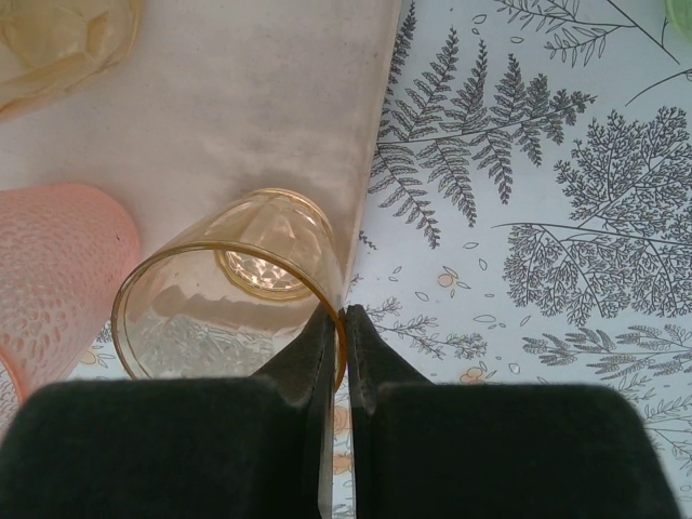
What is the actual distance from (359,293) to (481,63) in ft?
0.381

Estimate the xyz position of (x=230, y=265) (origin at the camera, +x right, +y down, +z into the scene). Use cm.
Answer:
(-5.3, 0.3, 19.1)

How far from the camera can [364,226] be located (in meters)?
0.200

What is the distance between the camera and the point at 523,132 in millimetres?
179

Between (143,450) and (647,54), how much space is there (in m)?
0.210

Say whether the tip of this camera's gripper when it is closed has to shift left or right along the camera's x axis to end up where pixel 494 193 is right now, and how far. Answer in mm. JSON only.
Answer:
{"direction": "right", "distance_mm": 68}

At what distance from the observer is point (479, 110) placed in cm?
17.6

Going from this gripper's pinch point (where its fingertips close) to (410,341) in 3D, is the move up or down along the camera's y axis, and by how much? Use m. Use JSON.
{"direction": "down", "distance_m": 0.025}

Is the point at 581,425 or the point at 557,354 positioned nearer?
the point at 581,425

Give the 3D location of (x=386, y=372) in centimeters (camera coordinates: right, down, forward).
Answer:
(0.8, 2.3, 8.6)

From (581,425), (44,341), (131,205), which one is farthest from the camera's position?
(131,205)

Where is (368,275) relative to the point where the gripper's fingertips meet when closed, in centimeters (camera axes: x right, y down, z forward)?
(1.2, -1.1, 6.1)

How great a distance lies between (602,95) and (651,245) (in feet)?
0.256

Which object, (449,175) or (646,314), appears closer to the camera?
(449,175)

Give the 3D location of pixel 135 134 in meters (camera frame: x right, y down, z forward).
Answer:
(-0.091, -0.053, 0.181)

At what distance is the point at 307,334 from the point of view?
110mm

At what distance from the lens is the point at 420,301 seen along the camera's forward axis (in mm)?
217

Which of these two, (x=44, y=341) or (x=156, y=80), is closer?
(x=44, y=341)

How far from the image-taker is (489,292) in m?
0.213

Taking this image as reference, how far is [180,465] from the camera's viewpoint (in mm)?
32

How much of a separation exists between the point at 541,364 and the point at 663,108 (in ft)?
0.446

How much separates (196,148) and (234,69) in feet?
0.121

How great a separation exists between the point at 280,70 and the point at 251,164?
0.041 m

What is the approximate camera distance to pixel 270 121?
6.94 inches

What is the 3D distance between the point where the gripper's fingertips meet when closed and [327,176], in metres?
0.064

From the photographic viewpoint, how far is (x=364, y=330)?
115 mm

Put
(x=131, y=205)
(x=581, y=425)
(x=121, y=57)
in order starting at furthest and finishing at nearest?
(x=131, y=205) > (x=121, y=57) > (x=581, y=425)
